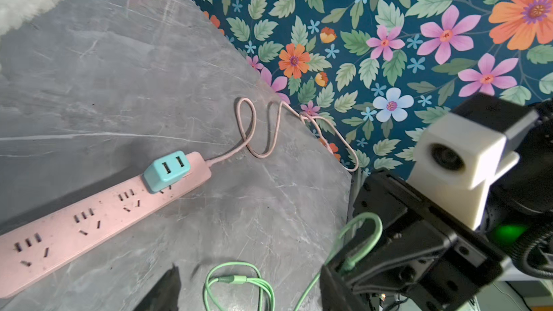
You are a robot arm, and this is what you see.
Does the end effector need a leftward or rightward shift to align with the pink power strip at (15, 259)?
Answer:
left
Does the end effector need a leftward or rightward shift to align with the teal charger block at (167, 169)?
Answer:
left
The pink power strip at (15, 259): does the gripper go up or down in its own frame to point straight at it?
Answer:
down
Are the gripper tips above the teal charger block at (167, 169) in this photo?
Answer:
no
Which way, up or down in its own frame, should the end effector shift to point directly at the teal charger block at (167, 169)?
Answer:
down
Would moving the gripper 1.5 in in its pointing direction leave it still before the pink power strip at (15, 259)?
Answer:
yes
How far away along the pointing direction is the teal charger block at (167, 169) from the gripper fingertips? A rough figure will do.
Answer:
about 15 cm
